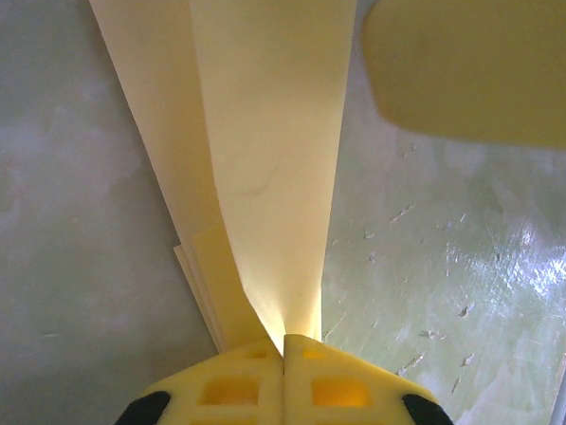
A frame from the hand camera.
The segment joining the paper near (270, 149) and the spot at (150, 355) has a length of 57 millimeters.
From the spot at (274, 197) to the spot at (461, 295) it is 86 millimeters.
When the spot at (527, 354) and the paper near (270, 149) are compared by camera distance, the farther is the spot at (527, 354).
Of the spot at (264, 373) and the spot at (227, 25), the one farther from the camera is the spot at (227, 25).
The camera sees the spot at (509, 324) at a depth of 151 millimeters.
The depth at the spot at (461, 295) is 137 millimeters.
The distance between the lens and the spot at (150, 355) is 81 millimeters.
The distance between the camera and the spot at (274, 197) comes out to 98 millimeters.
